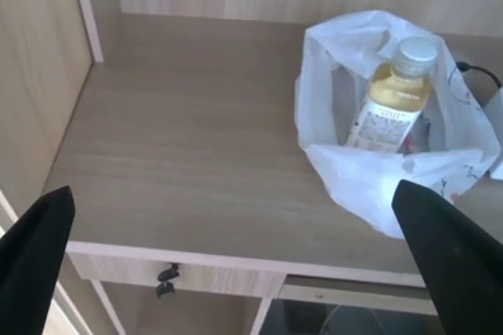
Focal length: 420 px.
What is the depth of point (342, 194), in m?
0.479
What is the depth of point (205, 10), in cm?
74.4
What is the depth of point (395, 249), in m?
0.497
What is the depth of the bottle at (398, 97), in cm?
42.7
